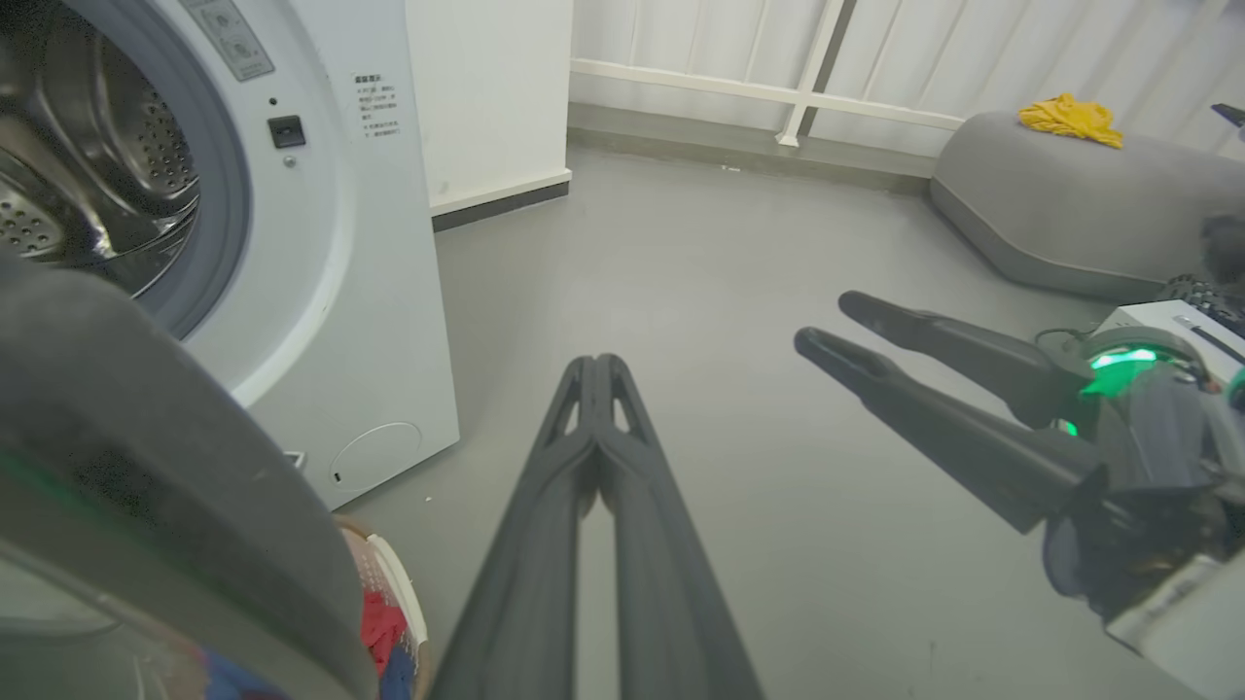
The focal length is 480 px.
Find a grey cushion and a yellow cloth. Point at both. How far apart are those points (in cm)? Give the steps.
Grey cushion: pixel (1083, 212), depth ≈ 102.4 cm
Yellow cloth: pixel (1070, 118), depth ≈ 106.4 cm
Offset in the image plane ≈ 23.6 cm
Depth offset = 106.4 − 102.4 = 4.0 cm
Distance = √(offset in the image plane² + depth offset²) = √(23.6² + 4.0²) = 23.9 cm
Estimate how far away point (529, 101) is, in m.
1.141
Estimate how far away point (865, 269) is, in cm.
124.1
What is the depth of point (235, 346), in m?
0.420
